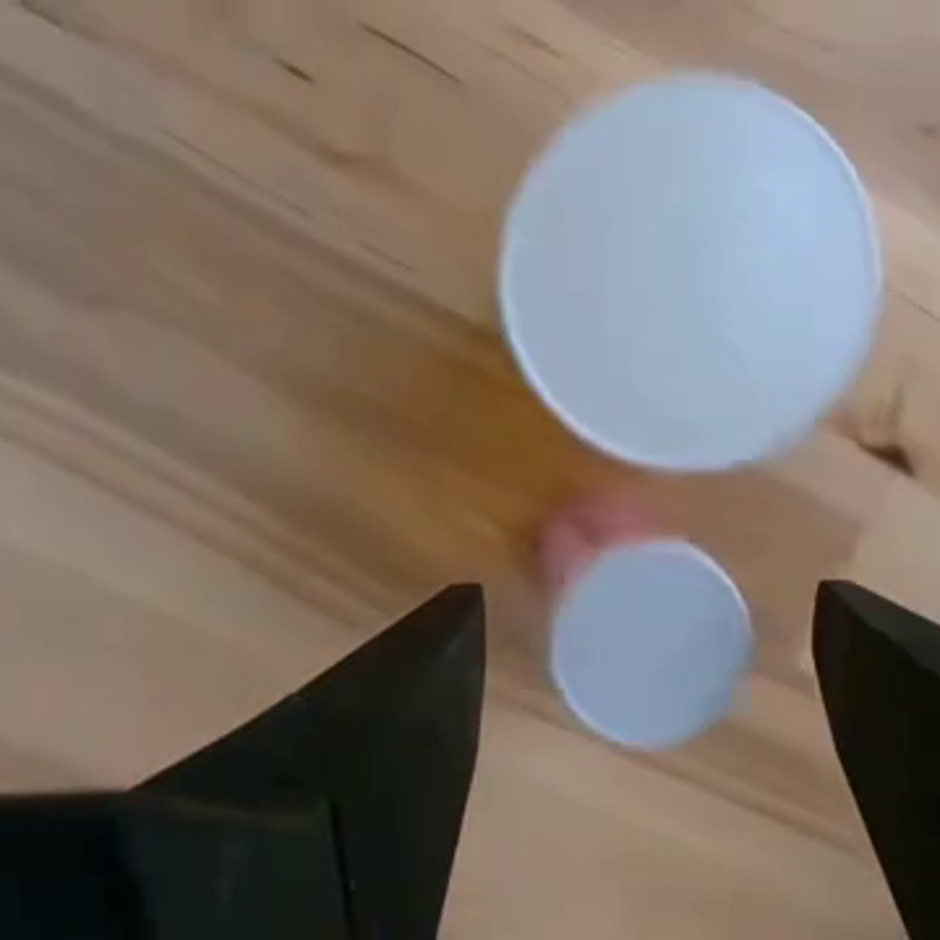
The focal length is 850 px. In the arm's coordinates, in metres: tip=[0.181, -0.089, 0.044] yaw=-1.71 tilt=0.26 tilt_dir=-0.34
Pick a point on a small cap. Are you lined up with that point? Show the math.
Small cap: at (648, 643)
Going straight down, the gripper lands at: (661, 609)
Error right in the picture ≈ -0.001 m
Error up in the picture ≈ -0.005 m
Picture right, in the arm's axes = (cos(yaw), sin(yaw)) = (cos(-1.71), sin(-1.71)) = (-0.139, -0.990)
Picture up, in the arm's axes = (-sin(yaw), cos(yaw)) = (0.990, -0.139)
Move = error right × picture right + error up × picture up = -0.001 × (-0.139, -0.990) + (-0.005) × (0.990, -0.139) = (-0.005, 0.002) m
Goal = tip + move = (0.181, -0.089) + (-0.005, 0.002) = (0.176, -0.087) m
Distance to move = √((-0.005)² + 0.002²) = 0.005 m
Lined up (within 0.02 m)? 0.005 < 0.02, so yes
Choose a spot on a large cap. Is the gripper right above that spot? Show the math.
Large cap: at (690, 270)
Going straight down, the gripper lands at: (661, 609)
Error right in the picture ≈ 0.001 m
Error up in the picture ≈ 0.042 m
Picture right, in the arm's axes = (cos(yaw), sin(yaw)) = (cos(-1.71), sin(-1.71)) = (-0.139, -0.990)
Picture up, in the arm's axes = (-sin(yaw), cos(yaw)) = (0.990, -0.139)
Move = error right × picture right + error up × picture up = 0.001 × (-0.139, -0.990) + 0.042 × (0.990, -0.139) = (0.041, -0.007) m
Goal = tip + move = (0.181, -0.089) + (0.041, -0.007) = (0.222, -0.096) m
Distance to move = √(0.041² + (-0.007)²) = 0.042 m
Lined up (within 0.02 m)? 0.042 ≥ 0.02, so no
